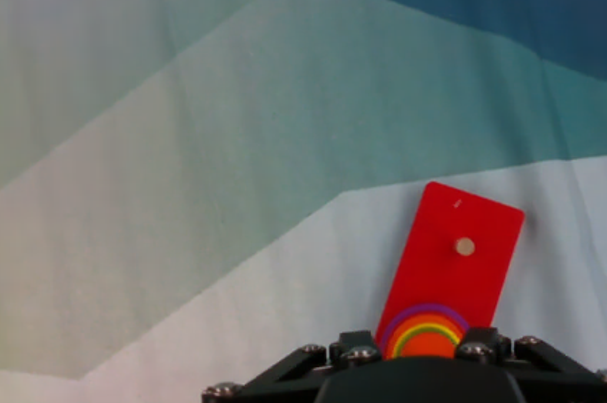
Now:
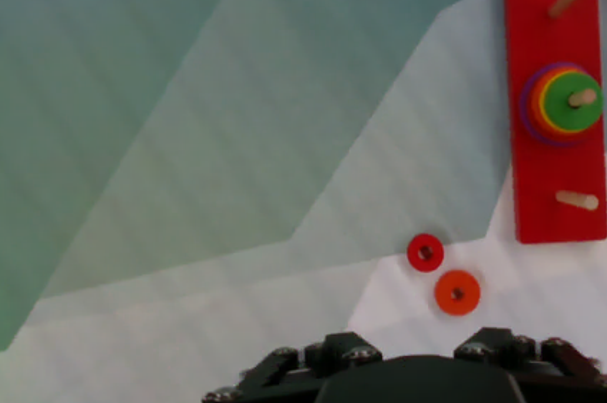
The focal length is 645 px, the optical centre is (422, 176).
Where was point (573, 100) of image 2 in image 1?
hidden
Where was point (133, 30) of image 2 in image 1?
[17, 68]
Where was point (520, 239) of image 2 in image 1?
out of view
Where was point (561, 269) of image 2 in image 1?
out of view
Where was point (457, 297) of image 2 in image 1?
out of view
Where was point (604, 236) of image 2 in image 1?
out of view
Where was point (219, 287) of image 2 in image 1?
out of view
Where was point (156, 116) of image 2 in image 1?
[0, 163]
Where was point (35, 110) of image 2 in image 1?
out of view
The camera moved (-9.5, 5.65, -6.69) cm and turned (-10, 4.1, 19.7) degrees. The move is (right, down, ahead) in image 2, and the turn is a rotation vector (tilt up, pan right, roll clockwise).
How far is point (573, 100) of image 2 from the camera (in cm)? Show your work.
Match in image 1: hidden, so can't triangulate
Depth by eye ≈ 38.8 cm
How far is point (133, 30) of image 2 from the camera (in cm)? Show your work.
Match in image 1: (17, 68)
Lens distortion: small
Without the rotation = (17, 68) rotated by (10, -4.1, -19.7) degrees = (-96, 107)
Parallax in x = -96 - 133 = -229 px
Pixels from centre = -96 - 422 = -518 px
Depth = (focal length · move right - pixels from centre · move ahead) / parallax = (645 · (-9.5) - (-518) · (-6.69)) / (-229) = (-6127.5 - 3465.42) / (-229) = -9592.92 / (-229) = 41.9 cm
